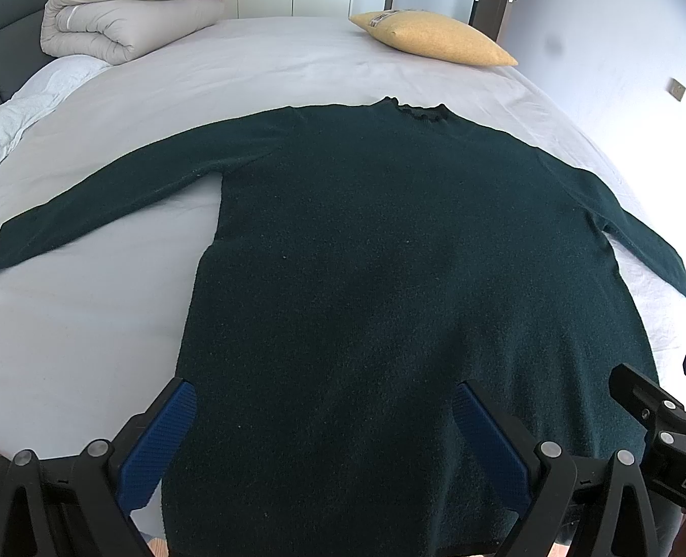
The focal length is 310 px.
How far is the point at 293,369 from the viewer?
0.221m

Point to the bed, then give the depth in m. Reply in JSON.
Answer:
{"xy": [79, 330], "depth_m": 0.225}

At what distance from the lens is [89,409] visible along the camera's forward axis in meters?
0.185

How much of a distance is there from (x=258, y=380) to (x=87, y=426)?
0.162m

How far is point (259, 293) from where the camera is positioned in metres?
0.255

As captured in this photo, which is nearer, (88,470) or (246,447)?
(88,470)

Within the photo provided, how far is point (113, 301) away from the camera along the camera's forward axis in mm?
248

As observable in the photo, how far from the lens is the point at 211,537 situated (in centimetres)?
13.9

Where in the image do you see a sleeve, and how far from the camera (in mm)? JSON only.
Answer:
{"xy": [94, 208], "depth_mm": 308}

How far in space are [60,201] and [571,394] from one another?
67.7cm

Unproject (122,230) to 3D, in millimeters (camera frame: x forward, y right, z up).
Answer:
(300, -256, 60)

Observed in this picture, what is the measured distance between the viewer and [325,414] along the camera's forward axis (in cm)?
20.4

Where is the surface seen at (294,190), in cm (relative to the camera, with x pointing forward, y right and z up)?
(33.0, -5.1, 9.5)

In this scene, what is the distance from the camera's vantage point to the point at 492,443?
0.082 meters

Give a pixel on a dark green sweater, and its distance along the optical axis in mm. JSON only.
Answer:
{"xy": [399, 289], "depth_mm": 270}

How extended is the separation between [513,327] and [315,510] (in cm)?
22.6

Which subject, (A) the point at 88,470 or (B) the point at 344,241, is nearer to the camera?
(A) the point at 88,470

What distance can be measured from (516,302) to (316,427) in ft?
0.718

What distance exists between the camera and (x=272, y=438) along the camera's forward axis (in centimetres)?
18.9

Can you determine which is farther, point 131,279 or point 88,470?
point 131,279
